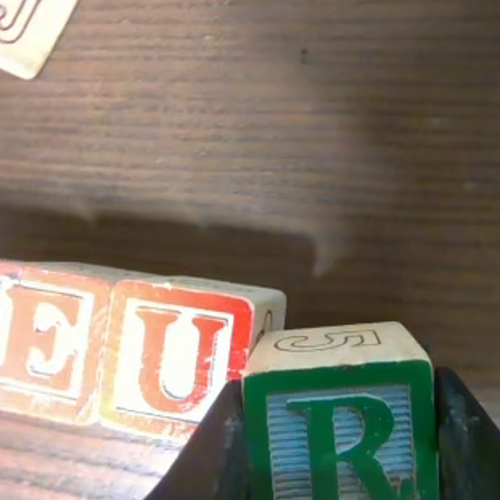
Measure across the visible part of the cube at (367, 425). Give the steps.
Real size ≈ 2.9 cm
Opposite edges: (247, 432), (434, 422)
Apparent size = sqrt((434 - 247)^2 + (432 - 422)^2) = 187 px
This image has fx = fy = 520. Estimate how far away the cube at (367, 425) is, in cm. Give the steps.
Depth = focal length * real size / apparent size = 520 * 2.9 / 187 = 8.1 cm
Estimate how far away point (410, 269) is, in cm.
12.7
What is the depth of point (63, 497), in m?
0.136
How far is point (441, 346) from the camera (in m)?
0.125
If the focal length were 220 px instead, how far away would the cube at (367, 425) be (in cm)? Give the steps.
Depth = focal length * real size / apparent size = 220 * 2.9 / 187 = 3.4 cm
